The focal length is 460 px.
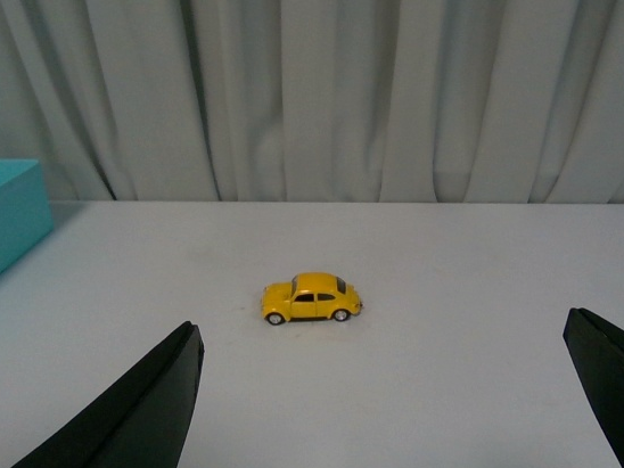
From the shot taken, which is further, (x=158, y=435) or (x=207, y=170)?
(x=207, y=170)

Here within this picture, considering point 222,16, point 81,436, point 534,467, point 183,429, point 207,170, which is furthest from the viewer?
point 207,170

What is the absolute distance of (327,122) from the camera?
59.9 centimetres

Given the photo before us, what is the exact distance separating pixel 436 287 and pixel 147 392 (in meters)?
0.48

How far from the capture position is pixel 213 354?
453mm

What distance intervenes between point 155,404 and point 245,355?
381 millimetres

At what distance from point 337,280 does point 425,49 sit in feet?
1.01

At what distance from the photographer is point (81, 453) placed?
67 mm

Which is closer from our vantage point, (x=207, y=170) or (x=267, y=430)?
(x=267, y=430)

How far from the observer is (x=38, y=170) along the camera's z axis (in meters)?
0.60

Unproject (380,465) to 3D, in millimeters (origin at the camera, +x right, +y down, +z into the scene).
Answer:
(53, 178, 349)

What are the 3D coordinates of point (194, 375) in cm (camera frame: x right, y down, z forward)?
(-2.5, 3.0, 9.7)

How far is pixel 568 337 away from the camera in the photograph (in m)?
0.10

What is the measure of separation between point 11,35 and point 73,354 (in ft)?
1.38

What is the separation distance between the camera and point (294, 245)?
23.76 inches

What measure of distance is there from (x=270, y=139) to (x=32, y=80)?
322 millimetres

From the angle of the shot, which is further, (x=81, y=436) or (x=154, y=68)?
(x=154, y=68)

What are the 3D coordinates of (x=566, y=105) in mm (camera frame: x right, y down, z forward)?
(341, -172, 587)

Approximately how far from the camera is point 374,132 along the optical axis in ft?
2.06

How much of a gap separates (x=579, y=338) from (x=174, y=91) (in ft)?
1.95

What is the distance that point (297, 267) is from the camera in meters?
0.57

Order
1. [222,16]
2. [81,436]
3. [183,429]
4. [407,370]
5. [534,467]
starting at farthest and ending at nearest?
[222,16], [407,370], [534,467], [183,429], [81,436]

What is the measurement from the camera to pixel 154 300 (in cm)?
52.7
